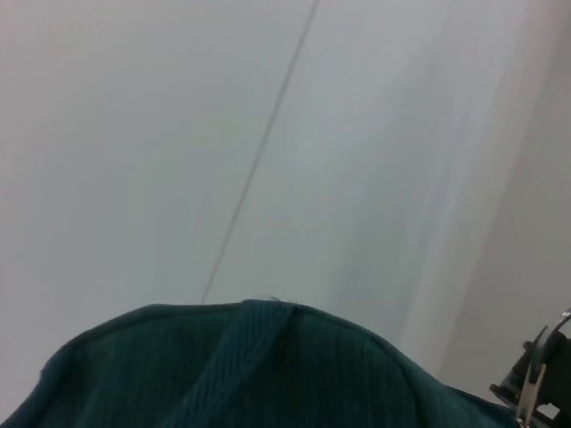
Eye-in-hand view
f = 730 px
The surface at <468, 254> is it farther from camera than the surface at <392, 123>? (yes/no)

Yes.

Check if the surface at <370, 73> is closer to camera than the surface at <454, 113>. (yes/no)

Yes.

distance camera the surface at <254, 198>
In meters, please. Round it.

It's roughly 0.71 m from the lens.

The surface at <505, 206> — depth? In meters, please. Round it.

Roughly 1.47 m from the viewpoint.

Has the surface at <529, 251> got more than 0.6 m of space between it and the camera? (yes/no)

Yes.

